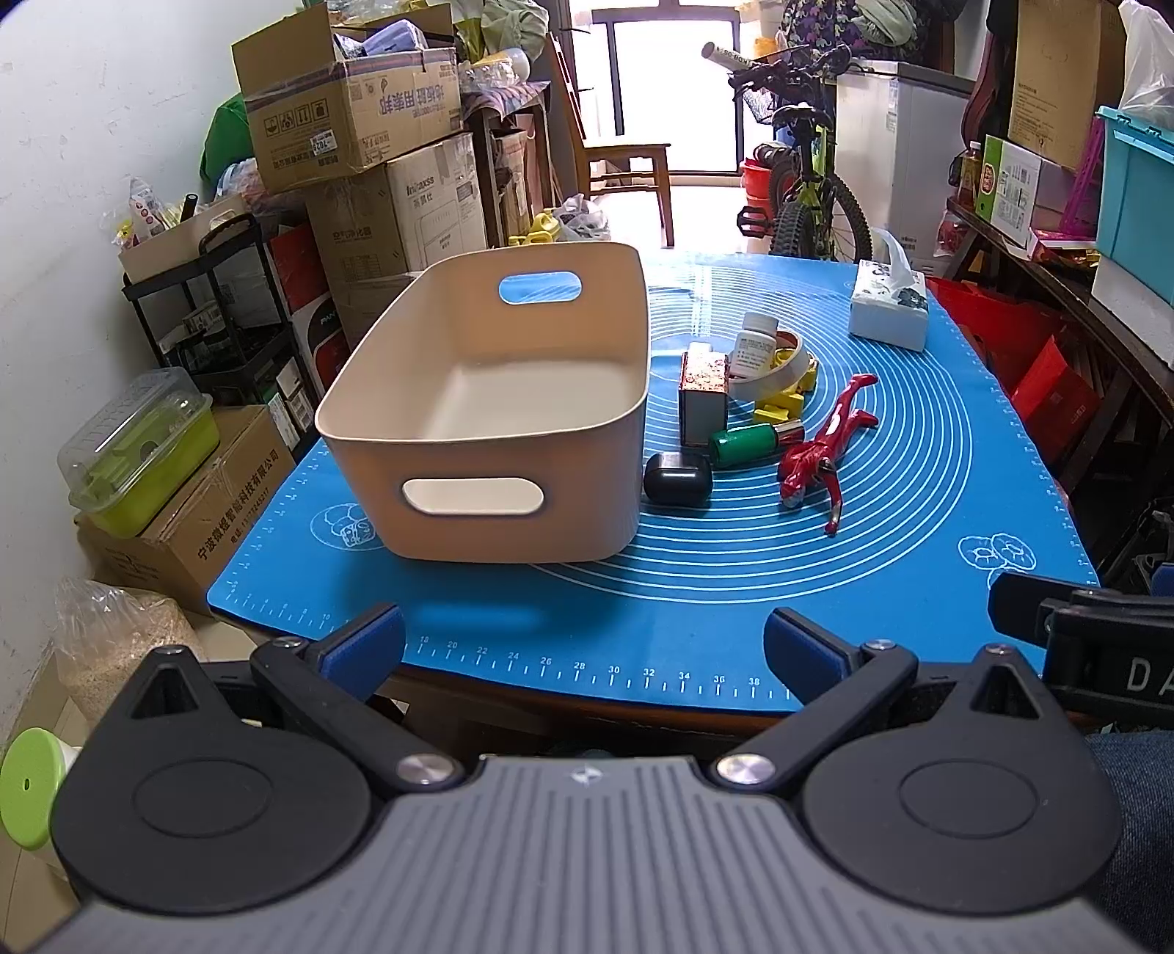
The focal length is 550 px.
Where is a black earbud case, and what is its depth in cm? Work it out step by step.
Position in the image: (678, 478)
Edges: (677, 451), (677, 507)
Apparent size = 507 - 451 = 56 px
Real size: about 4.1 cm
Distance = focal length * real size / apparent size = 550 * 4.1 / 56 = 40.3 cm
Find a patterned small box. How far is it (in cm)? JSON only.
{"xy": [704, 396], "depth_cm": 39.6}
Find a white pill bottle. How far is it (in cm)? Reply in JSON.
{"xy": [753, 343], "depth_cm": 45.6}
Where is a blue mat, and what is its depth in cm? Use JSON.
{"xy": [734, 573], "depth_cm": 33.3}
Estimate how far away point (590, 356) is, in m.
0.53
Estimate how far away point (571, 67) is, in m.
1.94
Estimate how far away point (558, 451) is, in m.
0.27
